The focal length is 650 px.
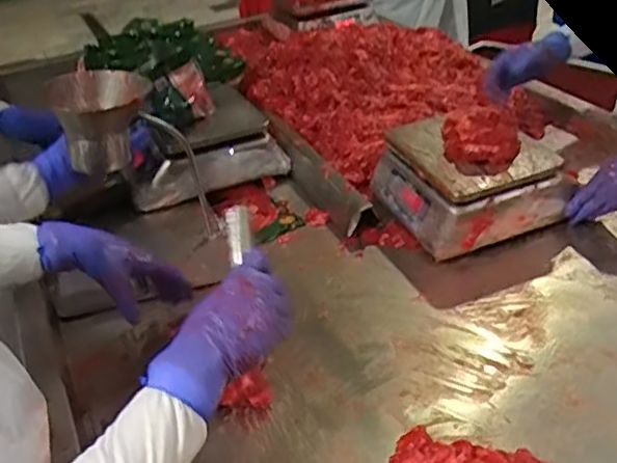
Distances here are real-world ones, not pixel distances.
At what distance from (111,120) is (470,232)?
50.5cm

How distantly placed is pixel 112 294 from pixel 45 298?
0.08m

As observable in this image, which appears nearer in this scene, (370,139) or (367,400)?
(367,400)

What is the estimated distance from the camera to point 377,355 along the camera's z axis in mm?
775

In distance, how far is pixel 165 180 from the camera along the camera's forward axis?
106.9 centimetres

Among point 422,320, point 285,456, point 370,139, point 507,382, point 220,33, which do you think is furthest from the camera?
point 220,33

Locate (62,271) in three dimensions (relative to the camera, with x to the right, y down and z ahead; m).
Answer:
(-0.298, 0.048, 0.788)

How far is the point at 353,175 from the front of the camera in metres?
1.10

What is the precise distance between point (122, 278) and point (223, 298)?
30.3cm

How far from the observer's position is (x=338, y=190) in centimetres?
102.5

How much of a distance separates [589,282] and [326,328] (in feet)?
1.18

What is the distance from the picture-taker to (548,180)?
92.3cm

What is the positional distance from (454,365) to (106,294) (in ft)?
1.49

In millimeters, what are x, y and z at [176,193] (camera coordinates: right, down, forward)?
(-218, -62, 1071)

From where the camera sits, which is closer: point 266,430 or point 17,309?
point 266,430

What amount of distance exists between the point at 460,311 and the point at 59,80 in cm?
65.8

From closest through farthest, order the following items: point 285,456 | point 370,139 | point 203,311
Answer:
point 203,311
point 285,456
point 370,139

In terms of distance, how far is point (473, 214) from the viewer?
900 millimetres

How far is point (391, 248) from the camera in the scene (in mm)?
965

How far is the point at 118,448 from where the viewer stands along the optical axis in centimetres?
47.3

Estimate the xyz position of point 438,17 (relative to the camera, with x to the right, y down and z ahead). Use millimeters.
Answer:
(432, -711, 2156)

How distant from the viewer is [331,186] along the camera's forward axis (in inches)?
40.94

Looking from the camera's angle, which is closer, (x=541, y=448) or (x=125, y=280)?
(x=541, y=448)
